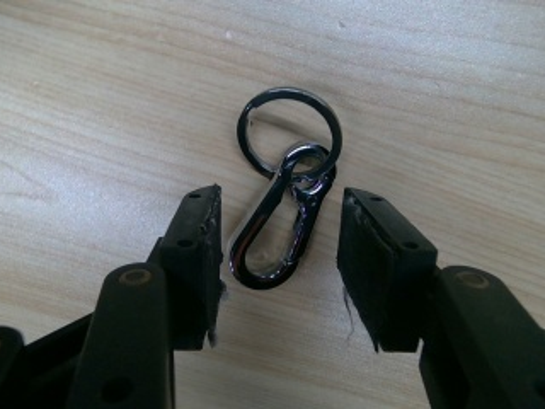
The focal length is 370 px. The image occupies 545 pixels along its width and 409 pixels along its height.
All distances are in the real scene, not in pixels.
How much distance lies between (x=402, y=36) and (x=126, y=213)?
0.325 feet

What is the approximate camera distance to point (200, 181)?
4.53 inches

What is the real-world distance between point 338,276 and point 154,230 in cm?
6.2

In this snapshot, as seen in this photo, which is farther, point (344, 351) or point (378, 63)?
point (344, 351)

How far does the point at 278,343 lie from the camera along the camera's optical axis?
5.07 inches

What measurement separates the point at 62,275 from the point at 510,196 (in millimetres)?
147

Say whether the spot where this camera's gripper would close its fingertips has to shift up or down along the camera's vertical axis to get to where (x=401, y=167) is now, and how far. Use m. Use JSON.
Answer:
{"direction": "up", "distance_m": 0.020}

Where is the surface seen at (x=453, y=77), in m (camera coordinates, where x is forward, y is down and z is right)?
(0.112, -0.037, 0.053)

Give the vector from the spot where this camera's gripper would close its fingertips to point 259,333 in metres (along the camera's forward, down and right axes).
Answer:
(0.015, 0.036, -0.007)

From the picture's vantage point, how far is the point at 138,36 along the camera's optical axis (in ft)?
0.346

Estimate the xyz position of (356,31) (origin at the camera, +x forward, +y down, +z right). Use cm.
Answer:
(10.8, -5.0, 2.4)

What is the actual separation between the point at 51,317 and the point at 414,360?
0.127 meters

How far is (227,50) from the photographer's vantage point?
0.353 feet

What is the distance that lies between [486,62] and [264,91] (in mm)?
65

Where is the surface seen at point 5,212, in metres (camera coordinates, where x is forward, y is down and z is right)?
(0.114, 0.003, -0.087)

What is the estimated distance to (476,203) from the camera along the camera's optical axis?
0.120 meters

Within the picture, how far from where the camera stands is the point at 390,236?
3.06 inches

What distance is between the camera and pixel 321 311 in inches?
4.99

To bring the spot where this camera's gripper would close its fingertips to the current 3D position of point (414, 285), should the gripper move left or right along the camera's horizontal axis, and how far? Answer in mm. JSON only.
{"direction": "right", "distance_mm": 26}

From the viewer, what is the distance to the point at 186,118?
4.36 inches

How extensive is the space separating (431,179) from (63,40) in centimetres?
11.9

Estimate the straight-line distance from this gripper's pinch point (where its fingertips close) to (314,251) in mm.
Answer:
16

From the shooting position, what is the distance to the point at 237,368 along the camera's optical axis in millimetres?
130
